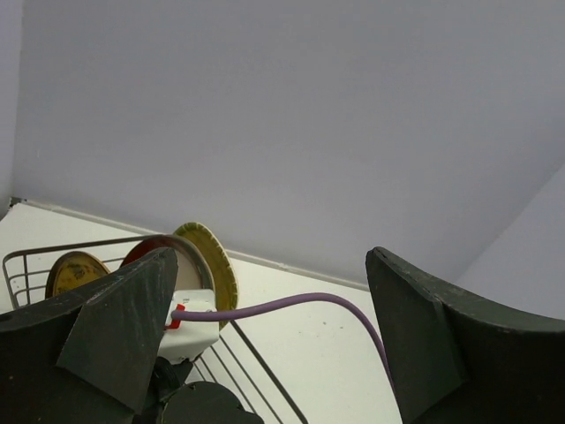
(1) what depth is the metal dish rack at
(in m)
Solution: 0.591 m.
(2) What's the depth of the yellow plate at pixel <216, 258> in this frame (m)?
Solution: 0.485 m.
